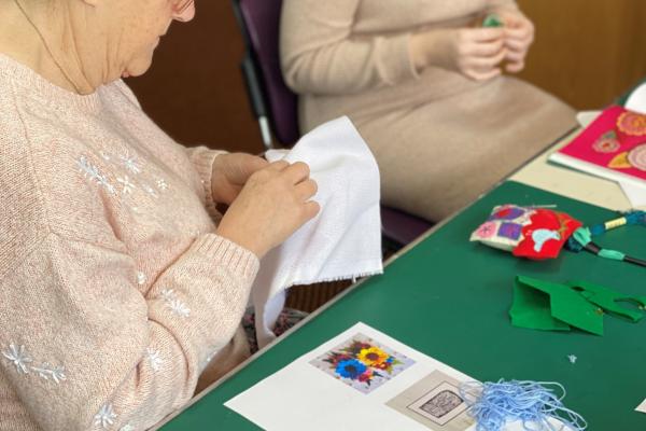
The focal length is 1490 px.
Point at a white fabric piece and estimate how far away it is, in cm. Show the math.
Pixel: (331, 228)
Edges: (264, 345), (359, 134)
Apparent size = sqrt((359 - 264)^2 + (345 - 134)^2) = 231 px
Actual size: about 29.0 cm
Distance from the camera = focal length * actual size / apparent size = 1490 * 29.0 / 231 = 187.1 cm
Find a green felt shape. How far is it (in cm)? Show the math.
Pixel: (557, 307)
Edges: (514, 297), (602, 319)
Apparent size = sqrt((602 - 514)^2 + (319 - 297)^2) = 91 px
Actual size: about 10.6 cm
Distance from the camera = focal length * actual size / apparent size = 1490 * 10.6 / 91 = 173.6 cm
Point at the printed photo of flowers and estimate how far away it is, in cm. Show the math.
Pixel: (362, 363)
Edges: (310, 362), (411, 364)
Apparent size = sqrt((411 - 310)^2 + (364 - 362)^2) = 101 px
Actual size: about 11.4 cm
Distance from the camera = focal length * actual size / apparent size = 1490 * 11.4 / 101 = 168.2 cm
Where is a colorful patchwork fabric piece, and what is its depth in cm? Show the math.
Pixel: (527, 231)
Edges: (476, 230), (579, 226)
Apparent size = sqrt((579 - 476)^2 + (230 - 226)^2) = 103 px
Actual size: about 13.0 cm
Distance from the camera = focal length * actual size / apparent size = 1490 * 13.0 / 103 = 188.1 cm
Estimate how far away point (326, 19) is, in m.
2.296
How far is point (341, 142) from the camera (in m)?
1.888
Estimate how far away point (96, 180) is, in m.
1.610
